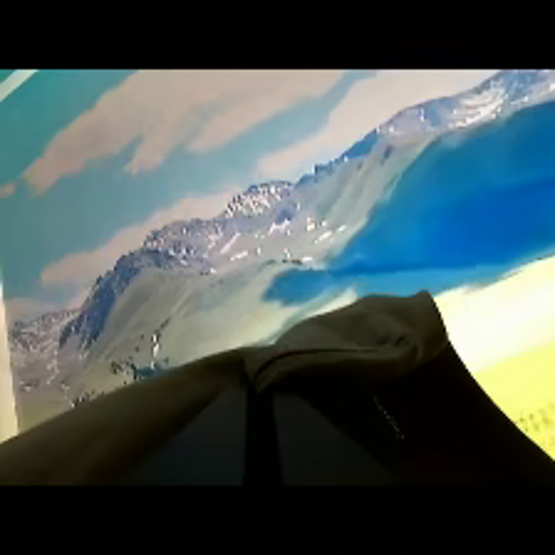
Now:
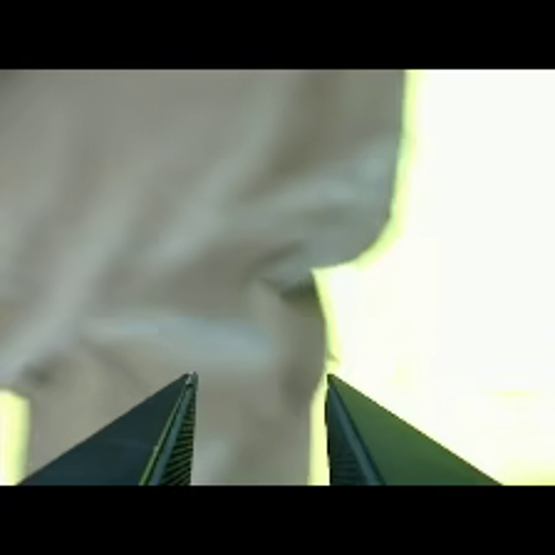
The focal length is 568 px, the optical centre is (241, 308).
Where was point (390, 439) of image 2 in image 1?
on the gripper
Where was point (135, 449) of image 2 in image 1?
on the gripper
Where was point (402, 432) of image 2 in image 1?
on the gripper
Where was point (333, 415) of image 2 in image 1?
on the gripper
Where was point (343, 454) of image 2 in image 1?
on the gripper
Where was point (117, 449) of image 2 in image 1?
on the gripper
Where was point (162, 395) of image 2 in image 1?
on the gripper
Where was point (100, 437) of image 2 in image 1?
on the gripper
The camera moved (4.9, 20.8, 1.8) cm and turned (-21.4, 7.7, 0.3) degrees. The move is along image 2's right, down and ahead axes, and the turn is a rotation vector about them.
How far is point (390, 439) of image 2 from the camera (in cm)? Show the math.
Same point in image 1: it moves with the camera, so can't triangulate
Estimated depth ≈ 12.0 cm
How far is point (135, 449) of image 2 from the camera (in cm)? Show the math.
Same point in image 1: it moves with the camera, so can't triangulate
Estimated depth ≈ 11.4 cm
